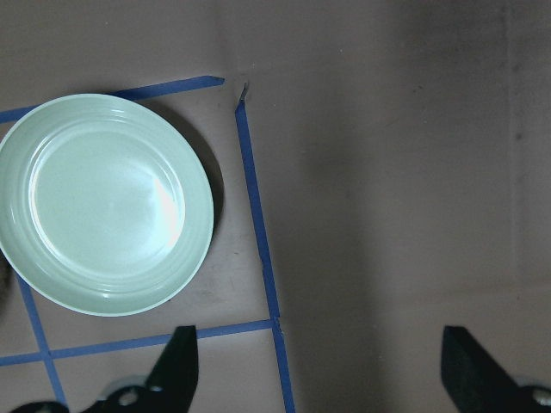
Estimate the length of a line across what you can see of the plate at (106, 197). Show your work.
Real span ≈ 19.7 cm
Edge pixels: (106, 95), (106, 315)
Apparent span = 315 - 95 = 220 px
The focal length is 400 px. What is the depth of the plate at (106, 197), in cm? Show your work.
Depth = focal length · real span / apparent span = 400 · 19.7 / 220 = 35.8 cm
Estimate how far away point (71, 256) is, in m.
0.38
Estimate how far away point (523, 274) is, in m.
0.39
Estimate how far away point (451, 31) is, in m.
0.34
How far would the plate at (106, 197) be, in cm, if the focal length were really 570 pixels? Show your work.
Depth = focal length · real span / apparent span = 570 · 19.7 / 220 = 51.0 cm
